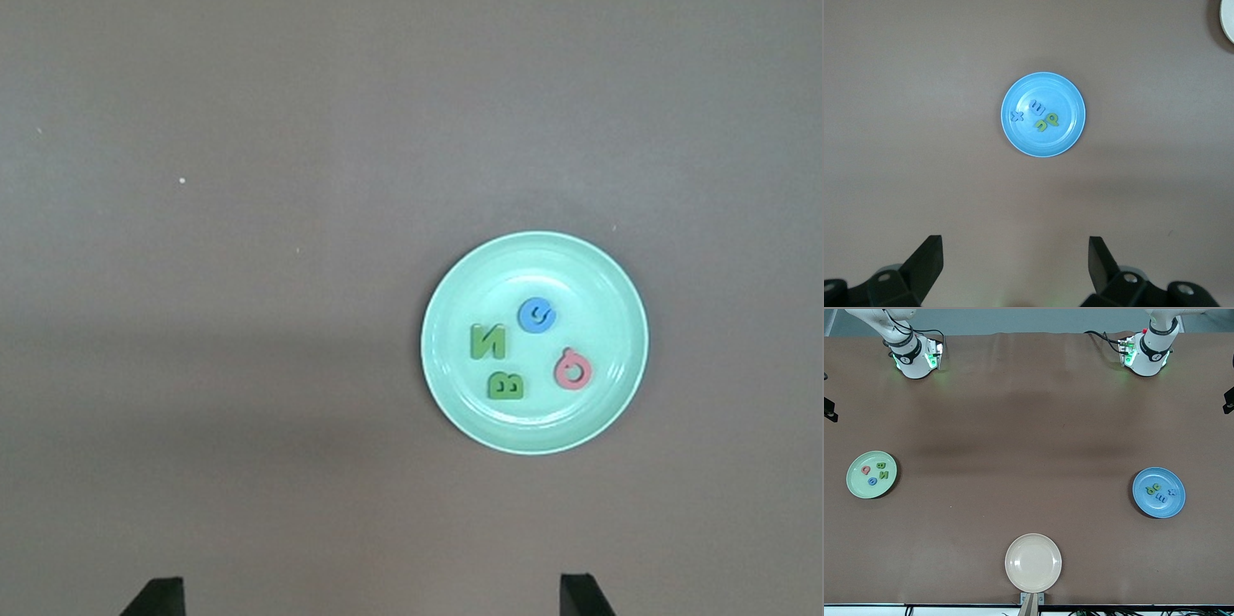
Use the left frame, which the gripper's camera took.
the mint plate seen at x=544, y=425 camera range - 58.7 cm
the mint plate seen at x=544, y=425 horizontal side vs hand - Right
